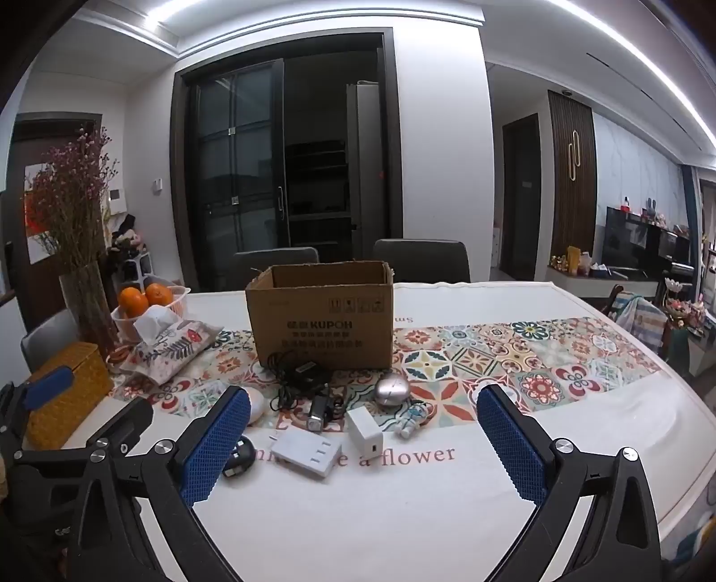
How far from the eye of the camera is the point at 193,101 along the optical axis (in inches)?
50.85

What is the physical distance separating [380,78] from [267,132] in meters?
0.81

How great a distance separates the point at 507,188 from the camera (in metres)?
3.13

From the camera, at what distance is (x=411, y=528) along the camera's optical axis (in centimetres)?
20.5

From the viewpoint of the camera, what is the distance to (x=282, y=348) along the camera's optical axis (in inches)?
17.31

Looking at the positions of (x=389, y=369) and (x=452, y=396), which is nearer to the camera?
(x=452, y=396)

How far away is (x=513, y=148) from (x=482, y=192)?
87.44 inches

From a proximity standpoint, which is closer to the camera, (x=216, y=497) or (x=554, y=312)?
(x=216, y=497)

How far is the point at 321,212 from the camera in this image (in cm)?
293.8

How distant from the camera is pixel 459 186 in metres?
1.48

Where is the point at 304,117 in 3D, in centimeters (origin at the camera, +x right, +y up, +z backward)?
(-56.7, 188.7, -221.2)

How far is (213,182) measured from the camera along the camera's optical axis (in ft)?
5.16

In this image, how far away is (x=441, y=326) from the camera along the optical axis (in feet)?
1.95

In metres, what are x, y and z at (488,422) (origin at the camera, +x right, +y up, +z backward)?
(0.051, -0.046, -0.097)

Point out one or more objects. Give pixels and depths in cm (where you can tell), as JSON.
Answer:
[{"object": "black round cable reel", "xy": [240, 456]}, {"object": "silver egg", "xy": [392, 389], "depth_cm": 37.1}, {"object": "flat white charger", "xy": [306, 450], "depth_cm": 28.7}, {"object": "open cardboard box", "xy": [320, 313], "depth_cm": 41.0}, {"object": "white cube plug", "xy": [365, 432], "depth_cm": 28.0}]

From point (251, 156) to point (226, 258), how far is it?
752mm

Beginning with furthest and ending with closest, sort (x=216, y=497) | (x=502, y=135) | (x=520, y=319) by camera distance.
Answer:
(x=502, y=135) > (x=520, y=319) > (x=216, y=497)

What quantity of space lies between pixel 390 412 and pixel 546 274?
286.1cm
